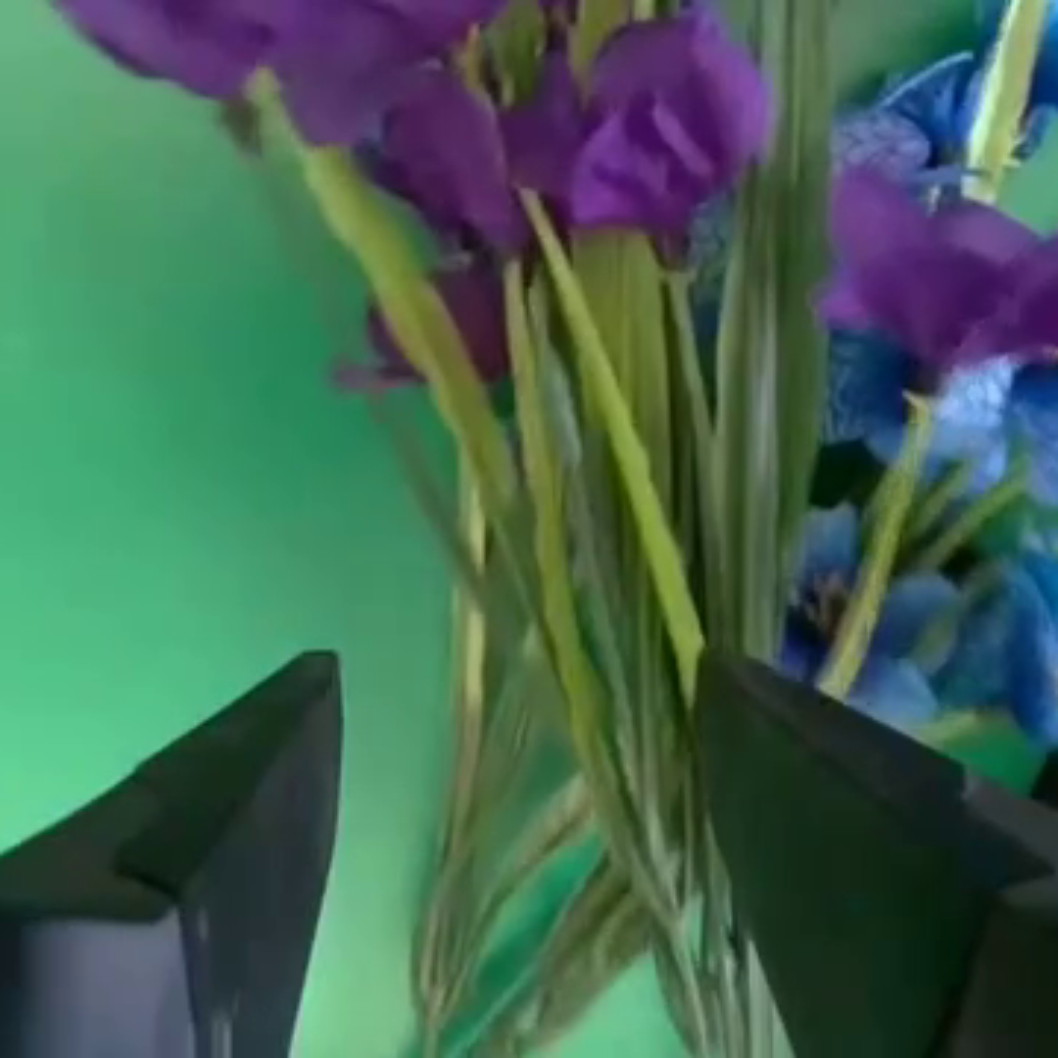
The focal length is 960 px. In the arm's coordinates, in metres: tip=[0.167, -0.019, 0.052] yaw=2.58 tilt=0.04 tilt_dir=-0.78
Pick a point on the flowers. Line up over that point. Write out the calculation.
Flowers: pixel (636, 351)
Spot straight below the gripper: (524, 596)
Error right in the image ≈ 0.013 m
Error up in the image ≈ 0.033 m
Image right, in the arm's axes = (cos(yaw), sin(yaw)) = (cos(2.58), sin(2.58)) = (-0.846, 0.533)
Image up, in the arm's axes = (-sin(yaw), cos(yaw)) = (-0.533, -0.846)
Move = error right · image right + error up · image up = 0.013 · (-0.846, 0.533) + 0.033 · (-0.533, -0.846) = (-0.029, -0.021) m
Target = tip + move = (0.167, -0.019) + (-0.029, -0.021) = (0.138, -0.040) m
Length of the move = √((-0.029)² + (-0.021)²) = 0.036 m
Lined up to begin with (within 0.02 m)? 0.036 ≥ 0.02, so no
